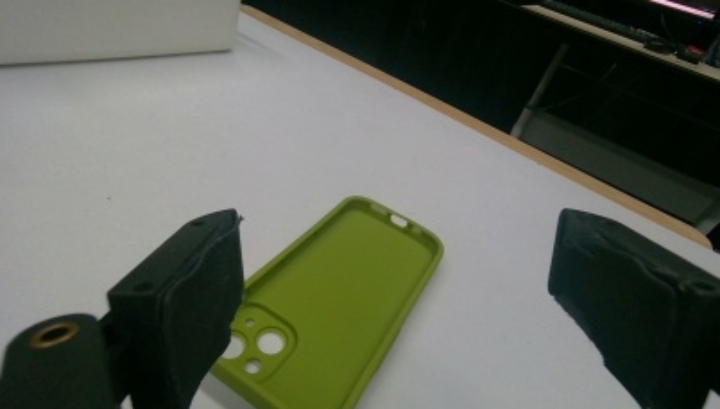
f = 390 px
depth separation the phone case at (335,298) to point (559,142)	144 cm
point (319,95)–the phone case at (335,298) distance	27 cm
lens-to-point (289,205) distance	27 cm
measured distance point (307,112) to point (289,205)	15 cm
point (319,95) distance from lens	42 cm
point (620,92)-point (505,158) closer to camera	point (505,158)
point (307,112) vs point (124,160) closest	point (124,160)
